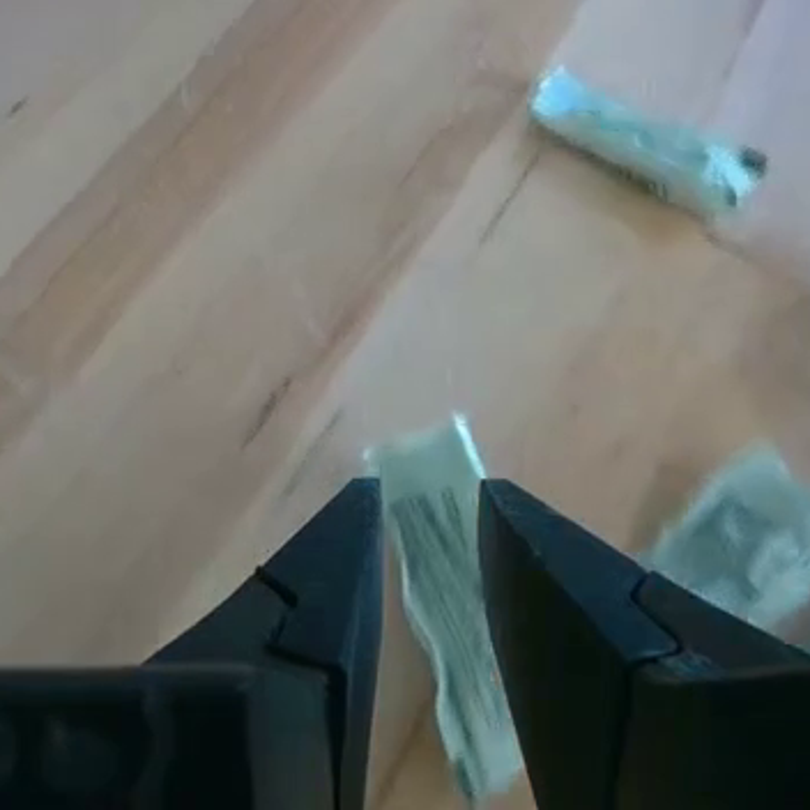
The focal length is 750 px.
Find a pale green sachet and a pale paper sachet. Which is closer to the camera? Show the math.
Pale green sachet: pixel (698, 173), depth ≈ 17.8 cm
Pale paper sachet: pixel (755, 546), depth ≈ 13.9 cm
Comparison: 13.9 < 17.8
Closer to the camera: pale paper sachet
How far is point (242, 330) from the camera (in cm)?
15.7
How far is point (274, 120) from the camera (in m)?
0.183
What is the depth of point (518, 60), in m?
0.202
